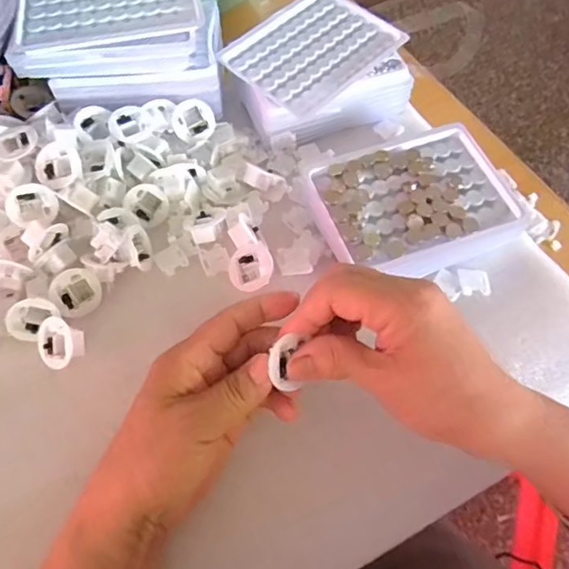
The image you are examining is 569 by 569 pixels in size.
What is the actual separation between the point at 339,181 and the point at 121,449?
8.80 inches

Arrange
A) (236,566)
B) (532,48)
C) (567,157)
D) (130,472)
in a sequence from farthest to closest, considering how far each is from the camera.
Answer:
(532,48)
(567,157)
(236,566)
(130,472)

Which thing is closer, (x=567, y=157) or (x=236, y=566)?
(x=236, y=566)

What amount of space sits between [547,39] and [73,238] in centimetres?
176.1

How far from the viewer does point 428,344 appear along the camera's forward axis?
258 millimetres

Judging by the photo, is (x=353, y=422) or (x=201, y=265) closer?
(x=353, y=422)

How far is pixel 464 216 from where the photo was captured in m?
0.366

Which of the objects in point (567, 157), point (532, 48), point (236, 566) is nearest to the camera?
point (236, 566)

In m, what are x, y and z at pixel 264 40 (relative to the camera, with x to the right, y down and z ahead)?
(-0.017, -0.199, 0.432)

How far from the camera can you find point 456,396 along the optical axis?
0.261m

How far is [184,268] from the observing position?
1.262 ft

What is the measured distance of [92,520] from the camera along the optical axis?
263 mm

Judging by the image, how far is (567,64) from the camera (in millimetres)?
1617

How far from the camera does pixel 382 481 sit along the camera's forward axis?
0.326 m

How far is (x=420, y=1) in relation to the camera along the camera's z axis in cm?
171.4

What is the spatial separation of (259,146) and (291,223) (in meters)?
0.075

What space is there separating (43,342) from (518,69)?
5.393ft

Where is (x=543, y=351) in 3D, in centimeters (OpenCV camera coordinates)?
(17.3, 4.4, 37.0)

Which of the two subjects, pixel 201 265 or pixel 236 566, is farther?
pixel 201 265

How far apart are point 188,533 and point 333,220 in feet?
0.686

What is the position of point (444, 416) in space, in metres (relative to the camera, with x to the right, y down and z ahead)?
(0.076, 0.063, 0.265)

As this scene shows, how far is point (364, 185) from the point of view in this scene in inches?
14.95

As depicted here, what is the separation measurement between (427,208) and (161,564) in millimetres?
267
